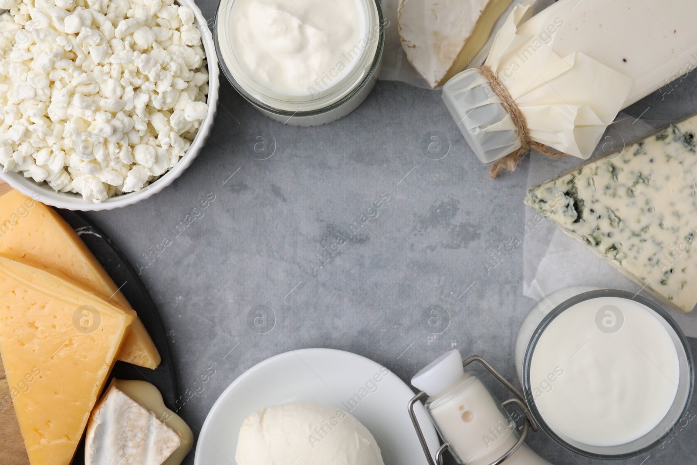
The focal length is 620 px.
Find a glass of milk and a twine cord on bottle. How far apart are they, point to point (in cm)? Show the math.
Glass of milk: at (603, 371), depth ≈ 26.9 cm
Twine cord on bottle: at (519, 126), depth ≈ 28.1 cm
Offset in the image plane ≈ 11.3 cm
Depth offset = 28.1 − 26.9 = 1.2 cm
Distance = √(offset in the image plane² + depth offset²) = √(11.3² + 1.2²) = 11.4 cm
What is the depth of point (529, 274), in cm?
31.2
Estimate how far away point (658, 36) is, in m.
0.265
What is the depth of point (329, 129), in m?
0.316
